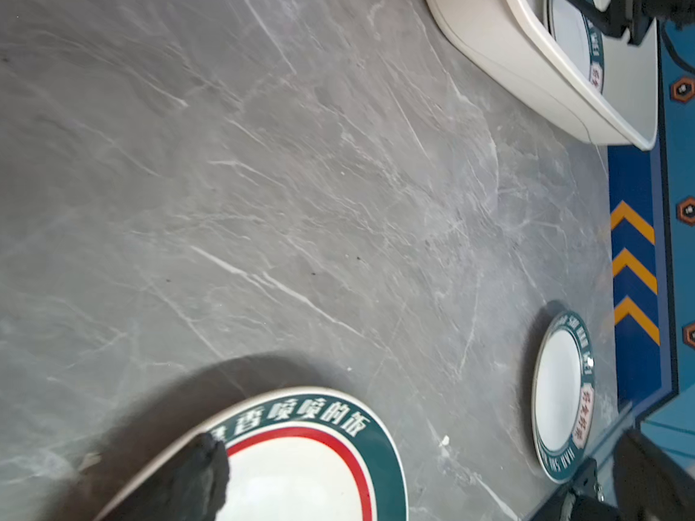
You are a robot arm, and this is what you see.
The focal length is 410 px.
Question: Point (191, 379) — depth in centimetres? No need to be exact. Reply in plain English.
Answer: About 22 cm from the camera.

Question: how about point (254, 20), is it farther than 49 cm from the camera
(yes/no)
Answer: No.

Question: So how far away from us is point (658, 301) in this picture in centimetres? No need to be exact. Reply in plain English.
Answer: Its depth is about 64 cm.

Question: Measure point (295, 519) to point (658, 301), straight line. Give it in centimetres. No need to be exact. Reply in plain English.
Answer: About 70 cm, straight-line.

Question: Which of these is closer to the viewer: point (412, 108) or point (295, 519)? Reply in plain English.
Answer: It's point (295, 519).

